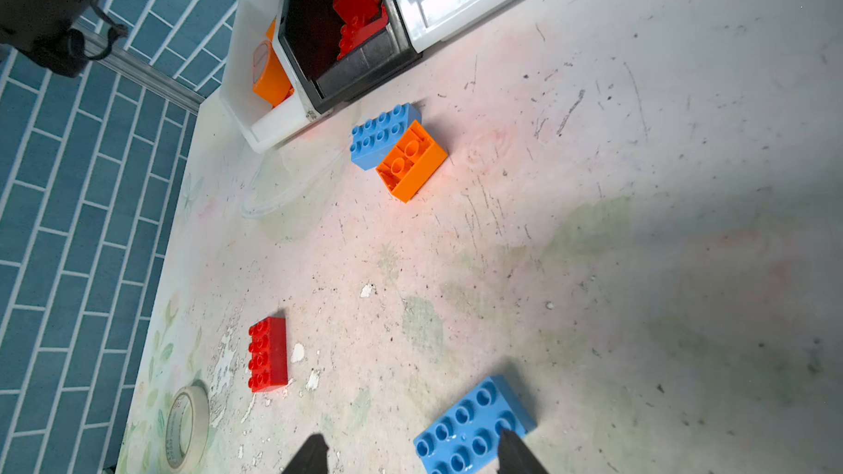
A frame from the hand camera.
Work out how far left or right the red lego at (268, 364) is from the claw. I need it in inches. Answer: From here, 5.2 inches to the left.
How long is a straight line from the fingertips to the orange brick at (416, 156) (inches)? Answer: Roughly 7.6 inches.
move needed by the fingertips to reach the blue lego at (456, 446), gripper frame
I need it in inches. Answer: 1.1 inches to the right, 2.9 inches down and 2.0 inches forward, relative to the hand.
Ignoring left-right and up-down, how far ahead of the fingers along the tool axis is the red lego at (268, 364) (inches)? Answer: The red lego at (268, 364): 6.5 inches.
